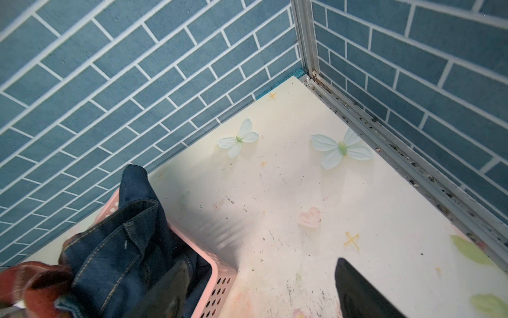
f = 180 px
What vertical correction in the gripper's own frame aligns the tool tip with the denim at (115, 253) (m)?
0.102m down
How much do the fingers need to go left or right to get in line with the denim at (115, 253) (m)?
0.174m left
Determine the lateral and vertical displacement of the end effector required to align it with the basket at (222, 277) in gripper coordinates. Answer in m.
0.051m left, 0.172m down
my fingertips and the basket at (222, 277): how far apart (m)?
about 0.209m
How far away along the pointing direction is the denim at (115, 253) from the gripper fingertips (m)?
about 0.091m
